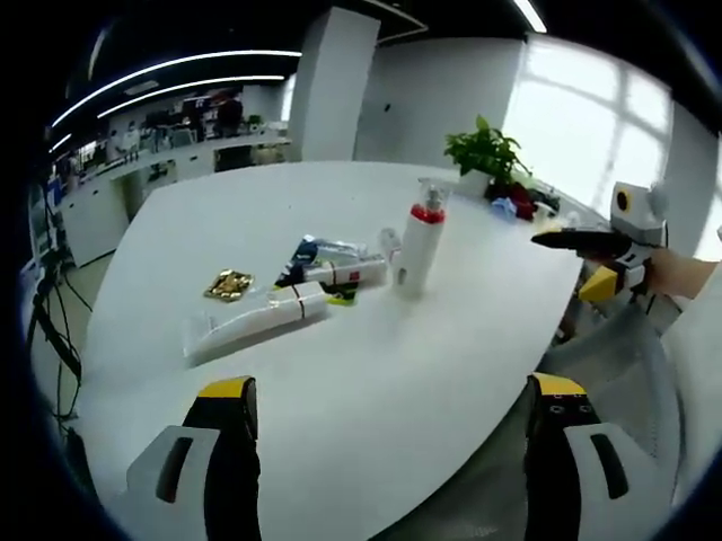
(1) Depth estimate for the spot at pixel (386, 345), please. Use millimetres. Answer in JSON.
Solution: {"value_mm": 272}
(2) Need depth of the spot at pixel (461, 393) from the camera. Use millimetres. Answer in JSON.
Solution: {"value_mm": 231}
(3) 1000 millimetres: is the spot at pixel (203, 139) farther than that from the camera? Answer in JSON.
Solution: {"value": true}
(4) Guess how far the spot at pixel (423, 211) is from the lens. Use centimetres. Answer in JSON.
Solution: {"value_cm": 28}
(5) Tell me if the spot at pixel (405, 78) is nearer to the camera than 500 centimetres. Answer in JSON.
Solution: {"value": true}
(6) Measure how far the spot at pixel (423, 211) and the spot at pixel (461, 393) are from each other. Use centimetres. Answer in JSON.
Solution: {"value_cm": 22}
